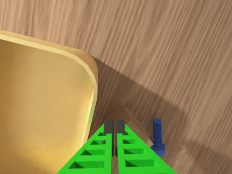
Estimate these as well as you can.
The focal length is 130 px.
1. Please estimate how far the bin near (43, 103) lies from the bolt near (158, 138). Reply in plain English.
That's roughly 16.1 cm.
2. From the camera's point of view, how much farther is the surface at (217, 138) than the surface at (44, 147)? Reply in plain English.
About 3.9 cm.
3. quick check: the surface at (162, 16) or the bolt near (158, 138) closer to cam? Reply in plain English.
It's the surface at (162, 16).
